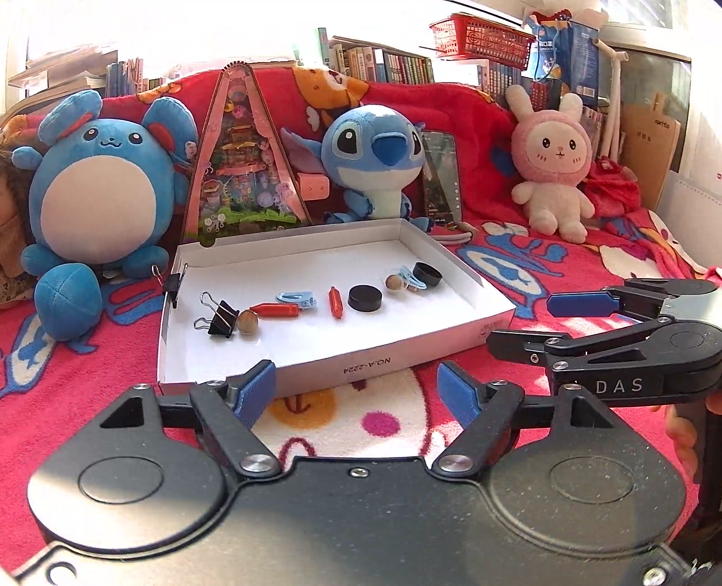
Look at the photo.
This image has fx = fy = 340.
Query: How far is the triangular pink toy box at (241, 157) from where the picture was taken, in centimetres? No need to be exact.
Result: 37
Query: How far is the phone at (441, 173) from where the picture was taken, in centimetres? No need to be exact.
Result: 54
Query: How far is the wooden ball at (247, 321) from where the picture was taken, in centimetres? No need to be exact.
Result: 28
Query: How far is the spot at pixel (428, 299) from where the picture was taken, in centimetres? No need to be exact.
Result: 35
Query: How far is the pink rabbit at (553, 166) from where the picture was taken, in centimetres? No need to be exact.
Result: 51
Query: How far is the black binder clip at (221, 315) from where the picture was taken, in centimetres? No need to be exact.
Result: 28
